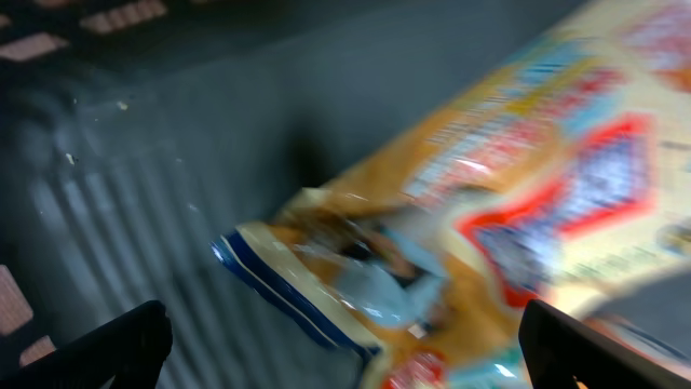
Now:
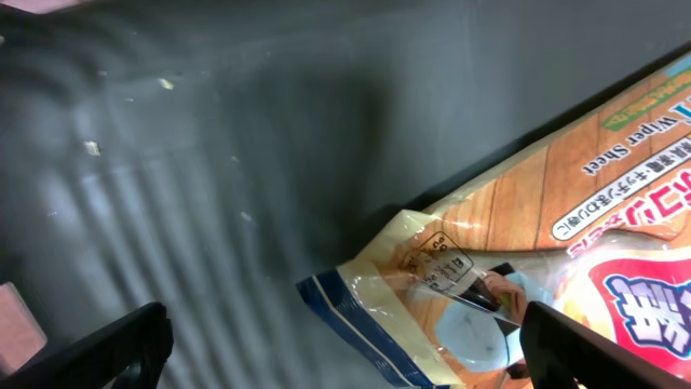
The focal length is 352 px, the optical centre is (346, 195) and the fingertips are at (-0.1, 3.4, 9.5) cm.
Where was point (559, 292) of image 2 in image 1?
[433, 246]
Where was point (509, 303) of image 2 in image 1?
[397, 260]
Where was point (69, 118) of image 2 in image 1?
[52, 138]
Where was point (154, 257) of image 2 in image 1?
[122, 246]
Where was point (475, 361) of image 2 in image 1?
[384, 317]
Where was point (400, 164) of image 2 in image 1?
[310, 158]
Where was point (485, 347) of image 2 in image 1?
[389, 302]
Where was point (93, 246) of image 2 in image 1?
[73, 239]
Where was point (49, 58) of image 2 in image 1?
[35, 94]
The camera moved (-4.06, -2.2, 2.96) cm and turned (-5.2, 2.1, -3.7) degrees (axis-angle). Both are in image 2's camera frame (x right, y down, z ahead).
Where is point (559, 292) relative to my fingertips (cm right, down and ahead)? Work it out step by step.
Match in image 1: (433, 246)
Lens distortion: small
Corrected for the turn = (433, 246) rotated by (5.2, -2.1, 3.7) degrees = (416, 218)
Shift in x = 416 - 559 = -143 px
Pixels from centre = 416 - 346 = 70 px
Depth = (focal length × move right - pixels from centre × move ahead) / shift = (352 × (-4.06) - 70 × 2.96) / (-143) = (-1429.12 - 207.2) / (-143) = -1636.32 / (-143) = 11.4 cm
Right of the camera = (x - centre x) × depth / focal length = (559 - 346) × 11.4 / 352 = 6.9 cm
Down from the camera = (y - centre y) × depth / focal length = (292 - 195) × 11.4 / 352 = 3.1 cm
Offset = (right, down, depth) - fingertips = (6.9, 3.1, 11.4) - (-0.1, 3.4, 9.5) = (7.0, -0.3, 1.9) cm
Would closing now pinch that exact spot? no
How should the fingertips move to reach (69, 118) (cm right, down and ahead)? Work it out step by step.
Match in image 1: (52, 138)
Lens distortion: small
Corrected for the turn = (52, 138) rotated by (5.2, -2.1, 3.7) degrees = (28, 82)
Shift in x = 28 - 69 = -41 px
Pixels from centre = 28 - 346 = -318 px
Depth = (focal length × move right - pixels from centre × move ahead) / shift = (352 × (-4.06) - (-318) × 2.96) / (-41) = (-1429.12 - (-941.28)) / (-41) = -487.84 / (-41) = 11.9 cm
Right of the camera ≈ -9.5 cm
Down from the camera ≈ -2.7 cm
Offset = (right, down, depth) - fingertips = (-9.5, -2.7, 11.9) - (-0.1, 3.4, 9.5) = (-9.4, -6.1, 2.4) cm
Would closing now pinch that exact spot? no
